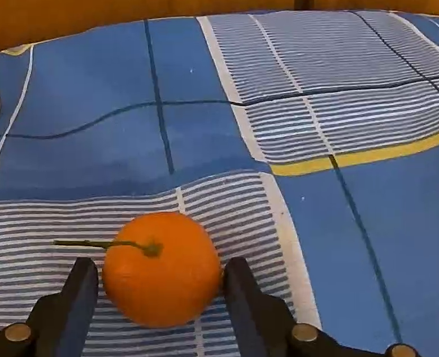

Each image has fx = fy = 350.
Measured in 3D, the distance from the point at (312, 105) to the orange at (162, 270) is 13cm.
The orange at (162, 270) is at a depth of 10cm.
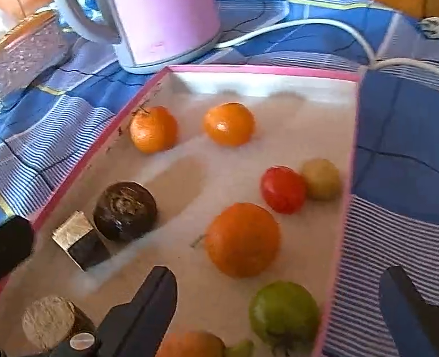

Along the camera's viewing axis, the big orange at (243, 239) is 17cm out.
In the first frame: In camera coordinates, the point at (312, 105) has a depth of 18cm.
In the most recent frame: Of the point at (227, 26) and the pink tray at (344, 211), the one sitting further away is the point at (227, 26).
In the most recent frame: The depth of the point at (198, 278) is 20cm.
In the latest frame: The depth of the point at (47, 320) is 16cm.
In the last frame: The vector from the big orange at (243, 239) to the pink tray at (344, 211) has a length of 6cm.
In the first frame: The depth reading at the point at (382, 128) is 17cm.
